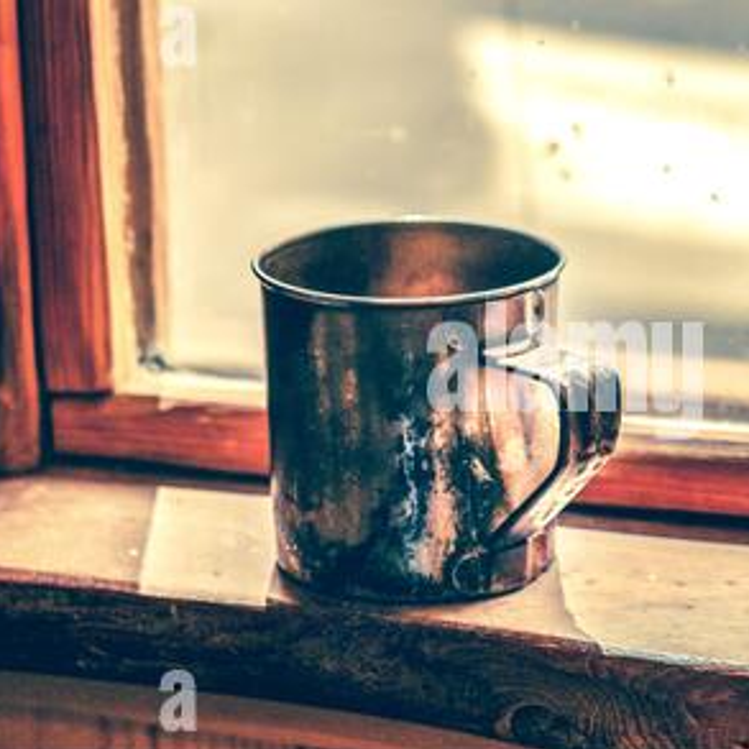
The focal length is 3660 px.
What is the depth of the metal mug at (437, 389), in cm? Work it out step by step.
Endpoints: (432, 219), (432, 605)
Physical span ≈ 10.2 cm
Apparent span = 605 - 219 = 386 px
Depth = focal length * physical span / apparent span = 3660 * 10.2 / 386 = 96.7 cm
